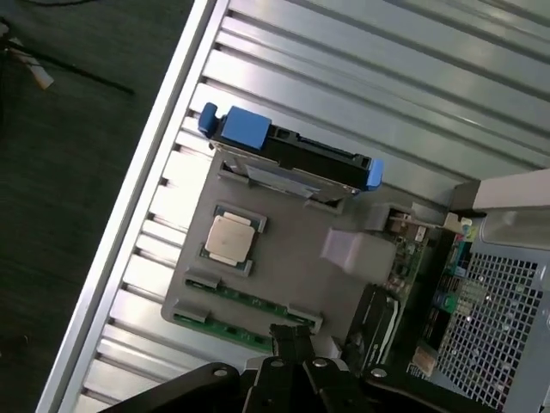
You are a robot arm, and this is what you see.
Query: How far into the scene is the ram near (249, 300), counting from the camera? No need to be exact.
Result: 34 centimetres.
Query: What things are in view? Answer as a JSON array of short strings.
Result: ["ridged metal surface", "grey tray", "CPU", "RAM sticks", "black device with blue parts", "green circuit board", "perforated metal panel", "black robot gripper", "dark floor"]
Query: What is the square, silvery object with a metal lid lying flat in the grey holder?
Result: It is a computer processor (CPU).
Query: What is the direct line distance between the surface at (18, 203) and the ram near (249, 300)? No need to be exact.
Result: 126 centimetres.
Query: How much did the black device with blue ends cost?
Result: The photo doesn't show its price, so I can't tell.
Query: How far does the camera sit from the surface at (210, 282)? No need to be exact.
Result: 33 centimetres.
